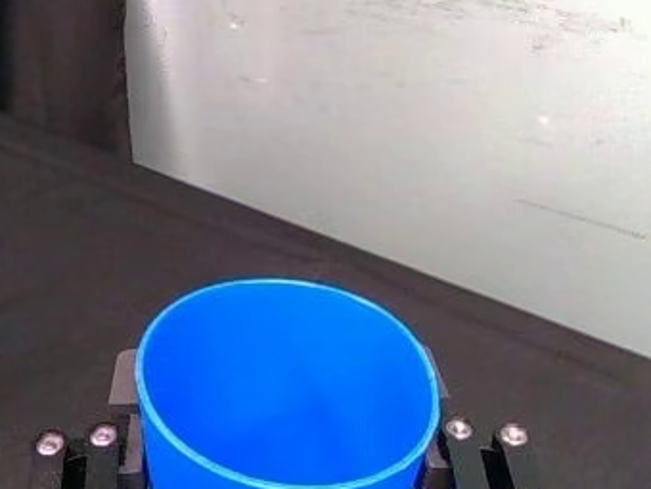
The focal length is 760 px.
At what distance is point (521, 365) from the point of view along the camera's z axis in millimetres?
475

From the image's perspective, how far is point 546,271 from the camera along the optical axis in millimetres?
799

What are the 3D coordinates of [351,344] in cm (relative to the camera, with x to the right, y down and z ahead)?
(0.6, 2.3, 18.2)

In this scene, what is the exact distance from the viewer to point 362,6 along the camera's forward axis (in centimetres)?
80.5

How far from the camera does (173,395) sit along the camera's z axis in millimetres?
176

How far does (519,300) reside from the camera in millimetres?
830

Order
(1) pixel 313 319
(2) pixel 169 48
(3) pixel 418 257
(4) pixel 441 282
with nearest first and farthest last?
(1) pixel 313 319 → (4) pixel 441 282 → (3) pixel 418 257 → (2) pixel 169 48

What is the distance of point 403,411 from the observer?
6.84 inches

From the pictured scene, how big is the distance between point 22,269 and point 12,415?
0.518 feet

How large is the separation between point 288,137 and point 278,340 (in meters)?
0.769

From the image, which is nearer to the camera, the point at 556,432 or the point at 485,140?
the point at 556,432

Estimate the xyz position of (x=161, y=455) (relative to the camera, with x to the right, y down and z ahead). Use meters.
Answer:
(-0.032, 0.041, 0.145)

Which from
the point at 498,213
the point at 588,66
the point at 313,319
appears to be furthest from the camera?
the point at 498,213

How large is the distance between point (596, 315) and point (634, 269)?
0.218 feet

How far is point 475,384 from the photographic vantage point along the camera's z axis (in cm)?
45.6

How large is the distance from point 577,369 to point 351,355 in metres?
0.329

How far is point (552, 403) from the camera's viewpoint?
1.464 ft

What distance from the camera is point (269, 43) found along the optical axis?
0.898 m

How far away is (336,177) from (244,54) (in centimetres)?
19.3

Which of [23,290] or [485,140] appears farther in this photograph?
[485,140]

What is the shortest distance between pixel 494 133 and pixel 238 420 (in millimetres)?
634

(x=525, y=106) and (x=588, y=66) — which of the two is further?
(x=525, y=106)

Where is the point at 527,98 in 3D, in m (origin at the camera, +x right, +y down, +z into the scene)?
(0.190, -0.140, 0.740)
